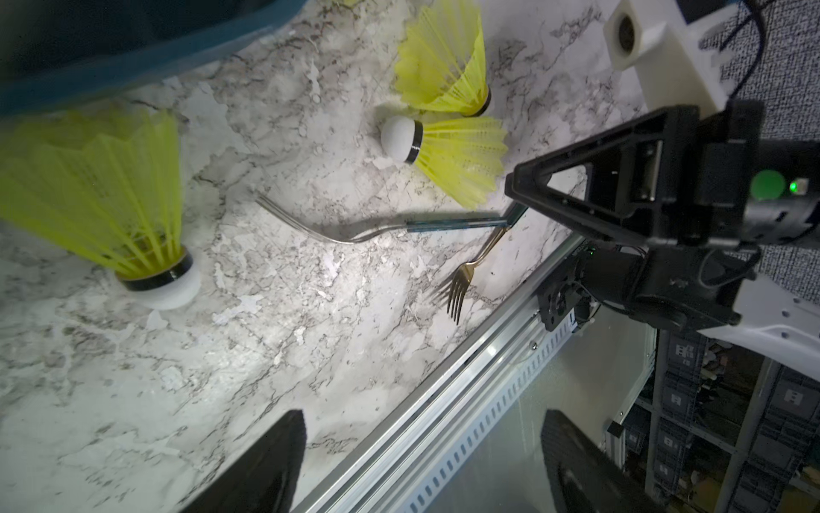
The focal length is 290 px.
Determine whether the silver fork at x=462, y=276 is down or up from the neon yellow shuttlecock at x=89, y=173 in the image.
down
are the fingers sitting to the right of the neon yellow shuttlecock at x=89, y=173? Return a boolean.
true
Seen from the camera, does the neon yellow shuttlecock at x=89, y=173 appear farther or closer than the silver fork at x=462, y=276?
closer
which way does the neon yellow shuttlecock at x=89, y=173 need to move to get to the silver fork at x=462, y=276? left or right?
right
